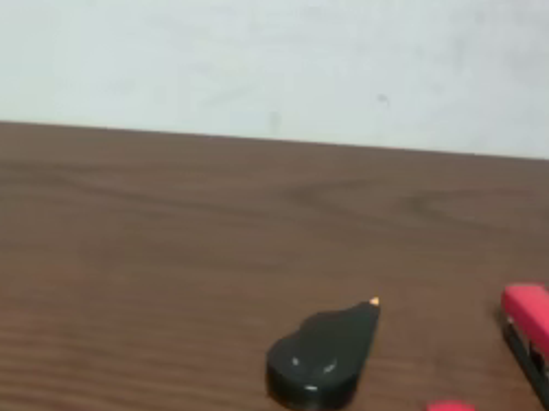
Identify whichever of point [359, 73] and point [399, 250] lies farther from the camera.
=> point [359, 73]
Does point [361, 204] lie farther from the camera than point [38, 84]? True or false?
=> False.
Now find how far point [359, 73] is from point [38, 84]. Measure in inches.
=> 10.8
Depth to point [261, 263], please. Measure in inches.
=> 17.6
With point [95, 381] as zero, what's the depth of point [427, 175]? Measure in inches.
=> 8.8
What is the true 3D distance from point [399, 250] to point [261, 263]? Measure in inches.
=> 3.7
what is distance between point [361, 204] and point [427, 175]
Measure in inches.
=> 3.0
